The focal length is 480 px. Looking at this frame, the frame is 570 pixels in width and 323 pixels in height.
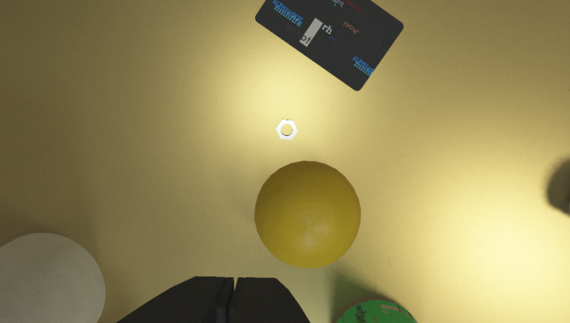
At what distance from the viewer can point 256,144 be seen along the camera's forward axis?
0.33m

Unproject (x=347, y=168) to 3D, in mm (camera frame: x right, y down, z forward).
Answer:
(43, 5, 335)

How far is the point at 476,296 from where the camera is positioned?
34.8 centimetres

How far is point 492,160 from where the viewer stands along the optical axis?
0.33m

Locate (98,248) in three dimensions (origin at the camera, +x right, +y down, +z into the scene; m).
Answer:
(-0.133, 0.061, 0.343)

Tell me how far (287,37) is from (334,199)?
0.383 feet

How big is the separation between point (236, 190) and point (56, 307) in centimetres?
13.1

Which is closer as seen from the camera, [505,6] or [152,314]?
[152,314]

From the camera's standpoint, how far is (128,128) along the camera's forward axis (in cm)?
33.1

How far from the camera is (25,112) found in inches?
12.97

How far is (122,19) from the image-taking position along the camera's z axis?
0.32 meters

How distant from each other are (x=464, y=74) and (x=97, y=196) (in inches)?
10.46

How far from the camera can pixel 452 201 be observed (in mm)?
338

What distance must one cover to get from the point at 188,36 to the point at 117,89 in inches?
2.37

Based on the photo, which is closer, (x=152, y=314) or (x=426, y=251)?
(x=152, y=314)

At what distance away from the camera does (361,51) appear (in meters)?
0.32

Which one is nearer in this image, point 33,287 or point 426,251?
point 33,287
